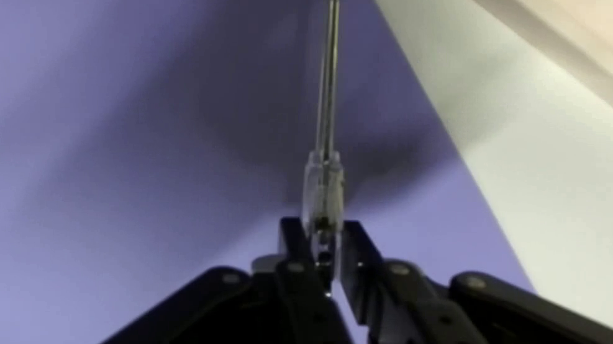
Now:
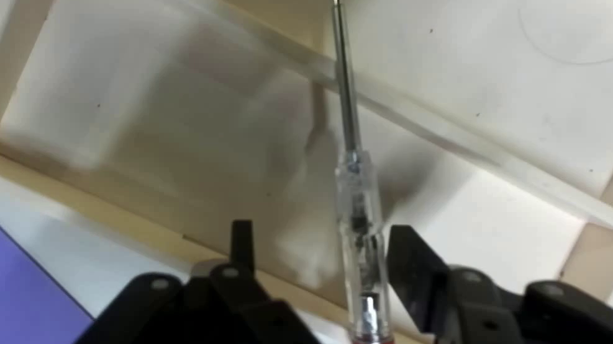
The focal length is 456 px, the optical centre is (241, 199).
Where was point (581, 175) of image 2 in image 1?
out of view
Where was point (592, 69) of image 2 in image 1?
out of view
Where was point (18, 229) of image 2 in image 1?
[389, 9]
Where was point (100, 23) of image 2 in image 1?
out of view
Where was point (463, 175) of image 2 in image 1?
out of view
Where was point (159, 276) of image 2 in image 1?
on the gripper
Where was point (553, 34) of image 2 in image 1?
out of view
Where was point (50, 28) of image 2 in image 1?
out of view
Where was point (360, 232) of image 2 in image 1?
moved
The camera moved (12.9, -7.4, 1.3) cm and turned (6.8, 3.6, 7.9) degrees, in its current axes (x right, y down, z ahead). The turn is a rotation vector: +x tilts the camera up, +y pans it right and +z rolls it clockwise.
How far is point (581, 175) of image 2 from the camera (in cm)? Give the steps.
In image 1: out of view, so can't triangulate
Depth by eye ≈ 19.9 cm
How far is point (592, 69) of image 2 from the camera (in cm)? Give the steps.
In image 1: out of view, so can't triangulate
Depth by eye ≈ 19.4 cm
